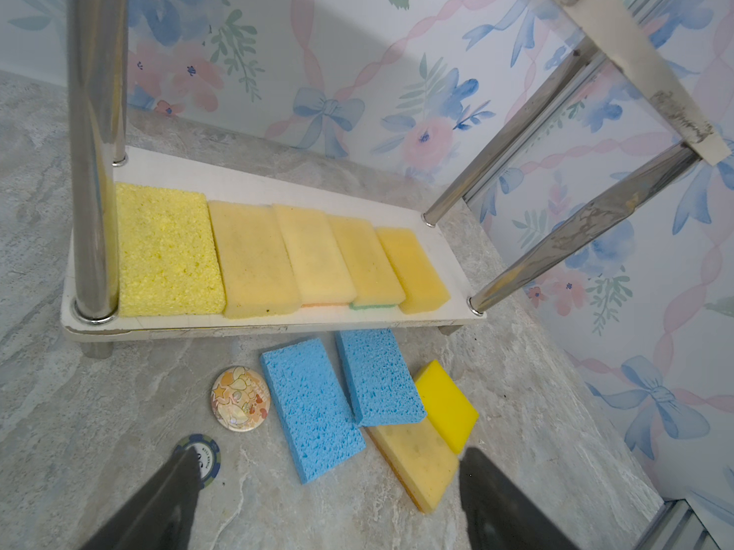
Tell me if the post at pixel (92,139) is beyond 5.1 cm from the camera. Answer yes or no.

yes

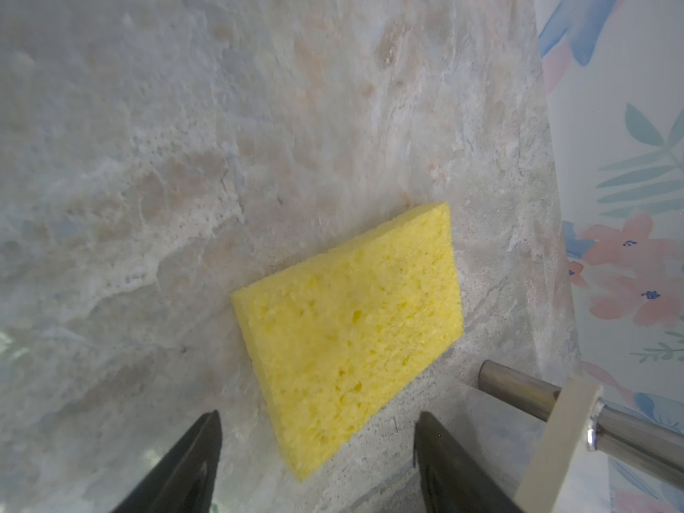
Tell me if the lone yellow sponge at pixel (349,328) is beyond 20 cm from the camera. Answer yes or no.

no

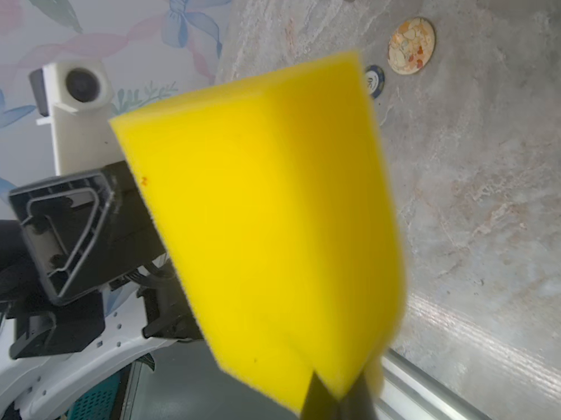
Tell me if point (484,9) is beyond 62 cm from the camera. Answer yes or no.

no

